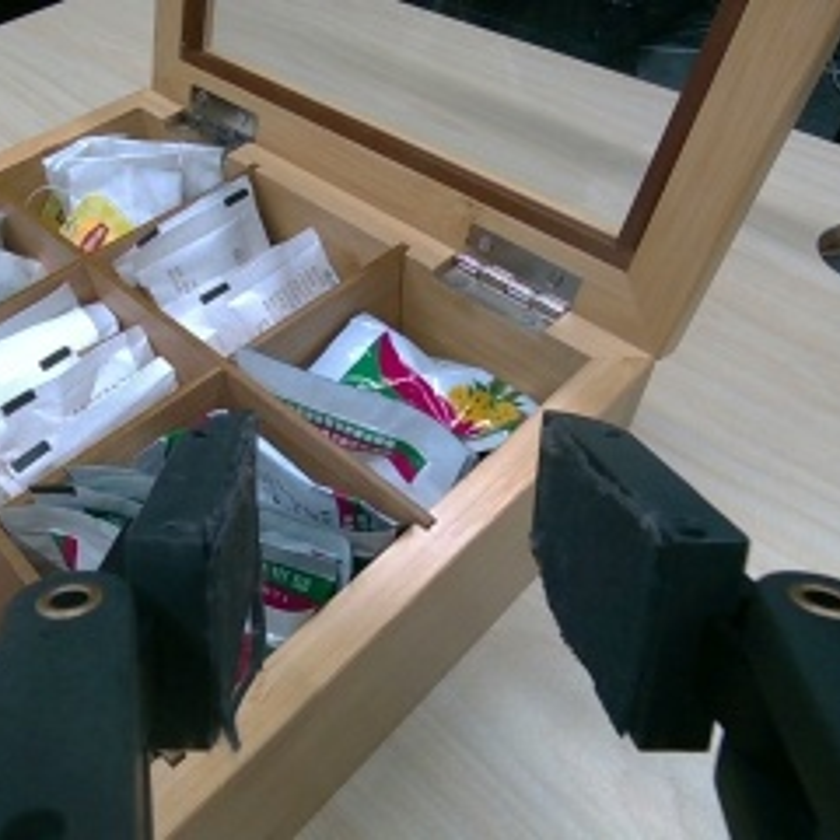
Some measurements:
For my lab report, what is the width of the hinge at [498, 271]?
Around 0.8 in.
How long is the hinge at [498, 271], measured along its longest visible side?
Around 1.5 in.
